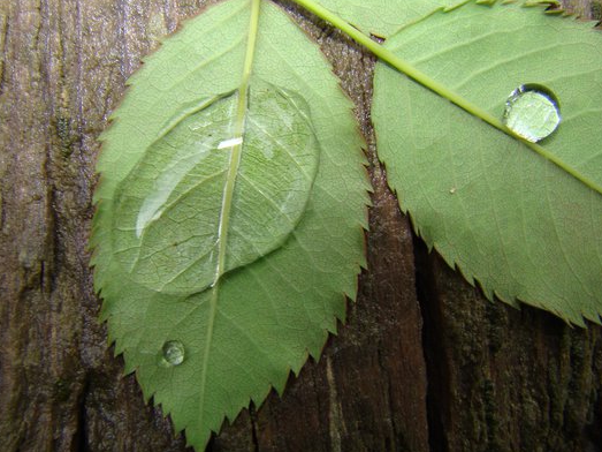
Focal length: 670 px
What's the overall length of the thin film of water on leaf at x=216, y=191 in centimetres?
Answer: Approximately 2.1 centimeters
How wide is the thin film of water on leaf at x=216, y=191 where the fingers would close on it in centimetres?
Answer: Approximately 1.4 centimeters
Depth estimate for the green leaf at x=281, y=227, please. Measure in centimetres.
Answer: Approximately 5.7 centimeters
